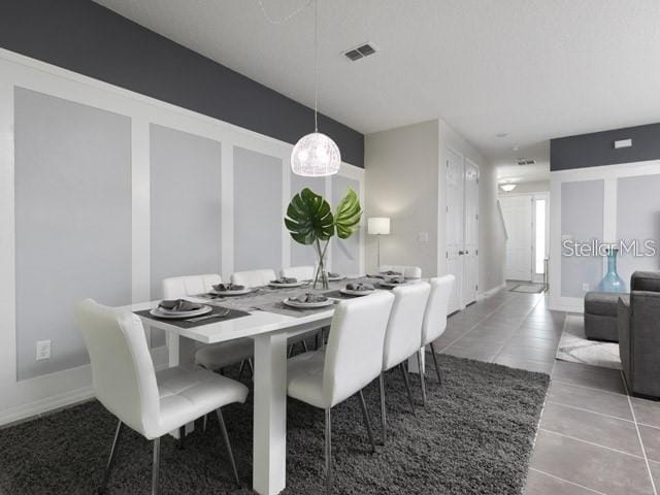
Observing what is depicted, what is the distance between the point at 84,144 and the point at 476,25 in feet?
9.94

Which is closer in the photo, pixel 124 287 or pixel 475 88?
pixel 124 287

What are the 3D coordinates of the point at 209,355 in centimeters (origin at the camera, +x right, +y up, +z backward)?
(-70, -63, -200)

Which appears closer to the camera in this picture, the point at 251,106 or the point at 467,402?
the point at 467,402

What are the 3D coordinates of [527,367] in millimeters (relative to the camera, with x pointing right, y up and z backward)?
(1705, -1037, -2973)

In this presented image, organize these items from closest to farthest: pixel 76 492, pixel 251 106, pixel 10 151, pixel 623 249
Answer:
pixel 76 492
pixel 10 151
pixel 251 106
pixel 623 249

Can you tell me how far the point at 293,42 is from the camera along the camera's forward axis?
2.94 metres

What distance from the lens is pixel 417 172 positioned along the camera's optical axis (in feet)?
16.0

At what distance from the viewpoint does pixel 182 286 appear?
7.51 ft

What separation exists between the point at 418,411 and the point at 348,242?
3.22 metres

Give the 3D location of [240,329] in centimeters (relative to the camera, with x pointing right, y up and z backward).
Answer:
(-34, -31, -130)

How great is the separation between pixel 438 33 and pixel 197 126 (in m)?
2.19

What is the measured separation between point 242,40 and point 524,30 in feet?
7.45

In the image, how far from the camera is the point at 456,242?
17.5ft

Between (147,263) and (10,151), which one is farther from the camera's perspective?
(147,263)

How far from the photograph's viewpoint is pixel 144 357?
1184 mm

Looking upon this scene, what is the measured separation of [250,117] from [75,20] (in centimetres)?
156

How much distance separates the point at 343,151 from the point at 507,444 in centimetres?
409

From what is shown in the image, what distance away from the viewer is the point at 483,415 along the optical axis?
6.97ft

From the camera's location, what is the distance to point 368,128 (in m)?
5.16

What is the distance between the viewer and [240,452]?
5.71 feet

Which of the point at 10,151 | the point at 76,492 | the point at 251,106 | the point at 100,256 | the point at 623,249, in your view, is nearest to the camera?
the point at 76,492

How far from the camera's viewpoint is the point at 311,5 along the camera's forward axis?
2465mm
